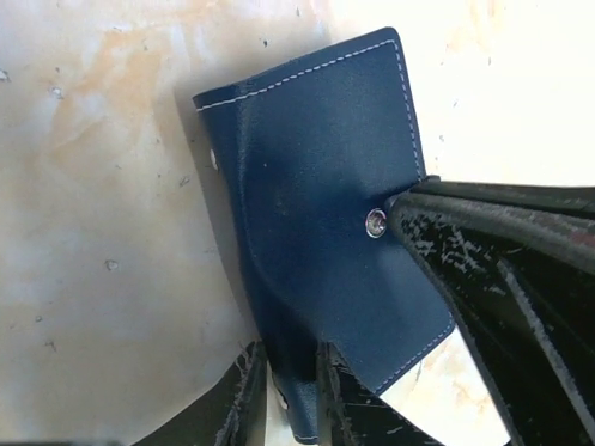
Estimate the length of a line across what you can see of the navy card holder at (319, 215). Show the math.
Real span ≈ 10.4 cm
Opposite edges: (294, 60), (384, 390)
Span in the image = √((384 − 294)² + (390 − 60)²) = 342 px
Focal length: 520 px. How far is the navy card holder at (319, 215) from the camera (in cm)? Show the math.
Depth = focal length × real span / span in the image = 520 × 10.4 / 342 = 15.8 cm
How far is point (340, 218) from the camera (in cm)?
14.9
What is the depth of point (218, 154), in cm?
13.1
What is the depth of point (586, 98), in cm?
29.3
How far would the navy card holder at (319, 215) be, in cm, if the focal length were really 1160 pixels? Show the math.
Depth = focal length × real span / span in the image = 1160 × 10.4 / 342 = 35.3 cm
